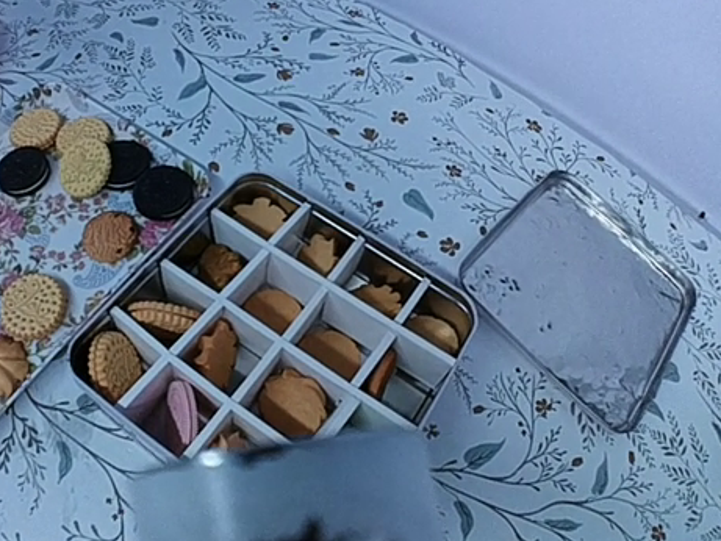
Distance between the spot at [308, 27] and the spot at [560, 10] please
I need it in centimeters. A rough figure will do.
Estimated: 27 centimetres.

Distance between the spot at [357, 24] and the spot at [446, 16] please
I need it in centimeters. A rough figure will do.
Estimated: 10 centimetres.

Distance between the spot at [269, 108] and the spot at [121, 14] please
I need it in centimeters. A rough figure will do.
Estimated: 23 centimetres.

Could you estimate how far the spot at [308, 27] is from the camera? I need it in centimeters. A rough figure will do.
About 53 centimetres.

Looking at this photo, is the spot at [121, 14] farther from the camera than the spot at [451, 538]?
Yep.

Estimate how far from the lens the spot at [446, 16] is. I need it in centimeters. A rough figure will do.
55 centimetres from the camera.

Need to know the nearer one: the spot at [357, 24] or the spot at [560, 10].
The spot at [560, 10].

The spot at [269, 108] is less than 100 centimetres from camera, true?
Yep.

